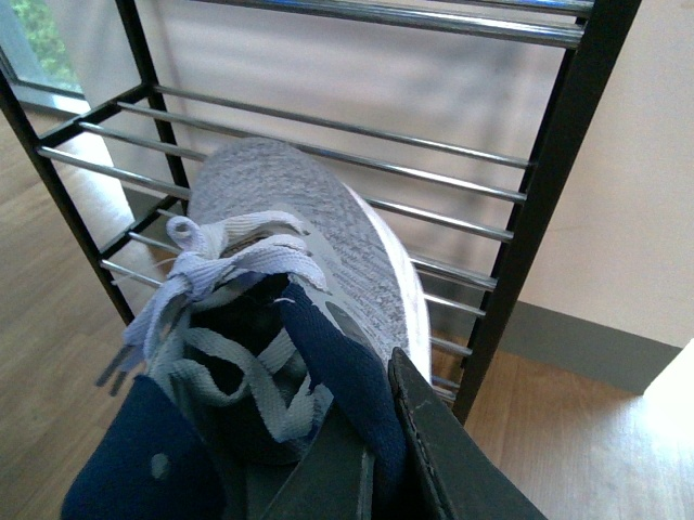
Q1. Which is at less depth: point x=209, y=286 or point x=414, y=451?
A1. point x=414, y=451

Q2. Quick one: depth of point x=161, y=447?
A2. roughly 9.9 cm

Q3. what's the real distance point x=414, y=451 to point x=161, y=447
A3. roughly 6.3 cm

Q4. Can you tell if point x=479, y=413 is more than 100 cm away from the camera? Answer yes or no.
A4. no

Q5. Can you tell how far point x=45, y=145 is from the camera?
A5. roughly 52.0 cm

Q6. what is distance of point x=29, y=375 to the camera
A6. roughly 76.1 cm

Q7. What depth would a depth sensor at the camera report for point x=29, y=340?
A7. roughly 83.6 cm

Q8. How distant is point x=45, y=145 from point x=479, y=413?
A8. roughly 67.5 cm

